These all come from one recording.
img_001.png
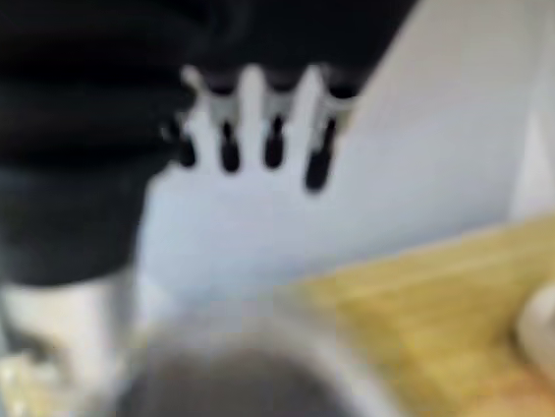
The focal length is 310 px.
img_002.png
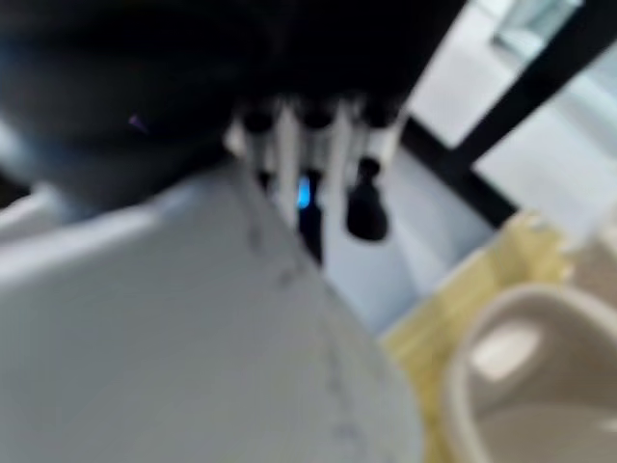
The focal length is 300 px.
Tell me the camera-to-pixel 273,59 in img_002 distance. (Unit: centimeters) Estimated at 6.2 cm.
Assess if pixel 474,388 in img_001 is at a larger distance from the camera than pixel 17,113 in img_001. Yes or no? Yes.
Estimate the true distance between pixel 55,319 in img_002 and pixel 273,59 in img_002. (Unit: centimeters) Roughly 7.2 cm in a straight line.
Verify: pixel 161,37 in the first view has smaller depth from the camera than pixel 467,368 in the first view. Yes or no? Yes.
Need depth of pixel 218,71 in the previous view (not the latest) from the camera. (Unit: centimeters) Approximately 7.3 cm.
